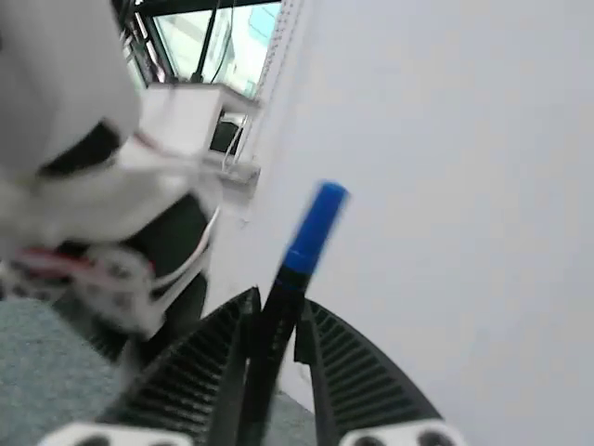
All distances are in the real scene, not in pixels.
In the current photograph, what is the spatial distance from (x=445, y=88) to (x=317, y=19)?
8.77 inches

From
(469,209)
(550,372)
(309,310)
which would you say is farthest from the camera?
(469,209)

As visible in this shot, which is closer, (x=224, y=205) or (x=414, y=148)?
(x=414, y=148)

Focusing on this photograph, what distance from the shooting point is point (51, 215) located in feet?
0.341

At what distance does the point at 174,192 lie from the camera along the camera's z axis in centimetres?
11.2

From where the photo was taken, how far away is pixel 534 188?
0.385 metres

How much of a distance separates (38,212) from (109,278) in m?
0.023

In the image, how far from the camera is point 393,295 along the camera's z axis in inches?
17.53

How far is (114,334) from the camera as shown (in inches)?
5.41

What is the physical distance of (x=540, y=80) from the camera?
0.397m

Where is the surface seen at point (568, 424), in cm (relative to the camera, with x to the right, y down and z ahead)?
(21.5, 16.4, 34.1)

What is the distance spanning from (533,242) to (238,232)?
366 millimetres

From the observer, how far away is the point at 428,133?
453 millimetres

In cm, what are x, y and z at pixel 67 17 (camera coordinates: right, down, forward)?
(-5.0, -4.3, 8.8)

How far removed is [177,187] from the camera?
113 mm

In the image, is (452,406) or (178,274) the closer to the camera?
(178,274)

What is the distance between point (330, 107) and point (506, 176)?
0.230 meters

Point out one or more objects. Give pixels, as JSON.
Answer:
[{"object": "blue pen", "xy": [306, 231]}]
